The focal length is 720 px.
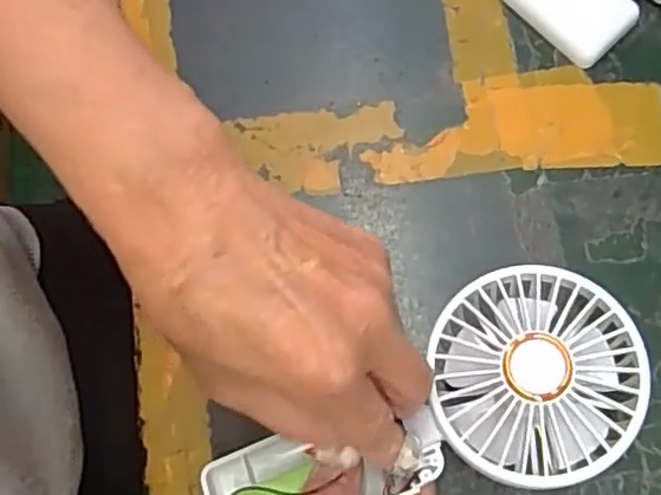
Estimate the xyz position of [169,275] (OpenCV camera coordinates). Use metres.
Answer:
(-0.049, 0.009, 0.232)

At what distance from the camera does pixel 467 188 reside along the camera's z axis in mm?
347

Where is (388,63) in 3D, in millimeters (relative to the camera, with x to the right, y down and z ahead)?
(31, -95, 366)

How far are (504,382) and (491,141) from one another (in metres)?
0.128

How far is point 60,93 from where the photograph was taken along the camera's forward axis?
239 millimetres

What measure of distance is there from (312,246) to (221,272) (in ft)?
0.101

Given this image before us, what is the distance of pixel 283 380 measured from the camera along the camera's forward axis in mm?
228

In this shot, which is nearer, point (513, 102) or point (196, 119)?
point (196, 119)

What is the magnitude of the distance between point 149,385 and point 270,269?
0.138 m

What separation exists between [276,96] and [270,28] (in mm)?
39

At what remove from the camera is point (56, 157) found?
9.53 inches

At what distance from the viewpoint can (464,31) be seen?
14.41 inches

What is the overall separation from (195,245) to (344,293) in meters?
0.049

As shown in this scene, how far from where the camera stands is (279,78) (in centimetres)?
37.2

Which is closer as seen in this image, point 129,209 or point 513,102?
point 129,209

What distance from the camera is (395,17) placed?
1.221 feet

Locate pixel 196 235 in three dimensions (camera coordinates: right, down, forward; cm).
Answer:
(-4.1, -0.4, 23.2)

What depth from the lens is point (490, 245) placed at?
338 millimetres

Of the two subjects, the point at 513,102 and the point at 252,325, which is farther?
the point at 513,102

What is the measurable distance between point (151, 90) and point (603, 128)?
0.219 meters

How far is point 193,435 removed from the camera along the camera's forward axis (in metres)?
0.333
